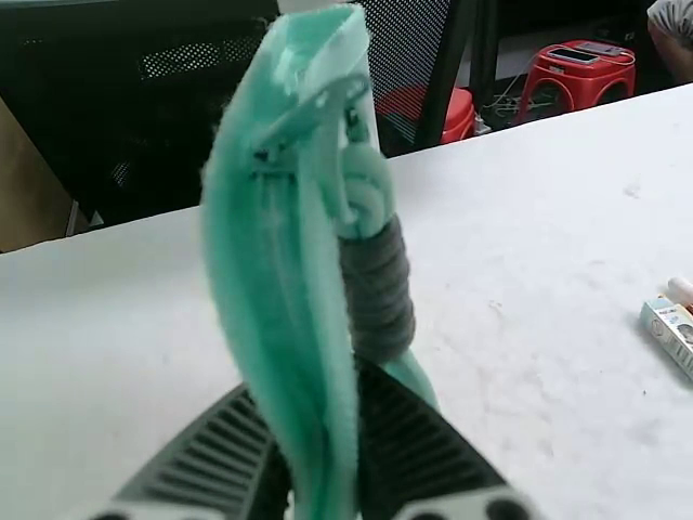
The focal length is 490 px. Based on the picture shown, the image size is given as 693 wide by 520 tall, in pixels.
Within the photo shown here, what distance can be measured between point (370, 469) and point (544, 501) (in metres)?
0.181

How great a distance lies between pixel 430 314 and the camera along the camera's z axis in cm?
33.3

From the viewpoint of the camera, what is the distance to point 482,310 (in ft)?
1.087

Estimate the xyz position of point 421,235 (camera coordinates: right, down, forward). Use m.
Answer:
(0.061, -0.021, 0.399)

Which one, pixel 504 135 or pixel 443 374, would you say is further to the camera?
pixel 504 135

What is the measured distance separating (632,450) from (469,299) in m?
0.129

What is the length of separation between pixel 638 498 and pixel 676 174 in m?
0.318

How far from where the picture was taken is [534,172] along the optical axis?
1.495ft

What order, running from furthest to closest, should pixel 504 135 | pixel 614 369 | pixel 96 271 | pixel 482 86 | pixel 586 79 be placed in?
pixel 482 86
pixel 586 79
pixel 504 135
pixel 96 271
pixel 614 369

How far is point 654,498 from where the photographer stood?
230 millimetres

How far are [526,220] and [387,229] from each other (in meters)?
0.325

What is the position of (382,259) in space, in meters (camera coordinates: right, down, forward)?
(0.008, -0.001, 0.113)

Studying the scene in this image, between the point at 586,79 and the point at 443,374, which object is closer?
the point at 443,374

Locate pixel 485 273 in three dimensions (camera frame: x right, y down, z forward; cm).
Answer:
(10.1, 0.8, 35.9)

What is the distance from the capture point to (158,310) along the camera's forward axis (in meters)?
0.360

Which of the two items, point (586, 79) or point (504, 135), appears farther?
point (586, 79)

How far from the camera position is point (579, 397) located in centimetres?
27.5

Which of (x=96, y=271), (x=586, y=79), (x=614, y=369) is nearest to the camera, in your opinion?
(x=614, y=369)

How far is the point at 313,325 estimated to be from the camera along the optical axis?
93mm

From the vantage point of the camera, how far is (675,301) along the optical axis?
0.320m

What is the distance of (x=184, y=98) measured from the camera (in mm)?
508

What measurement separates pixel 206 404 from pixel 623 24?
92.55 inches

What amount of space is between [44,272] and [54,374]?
0.120 meters
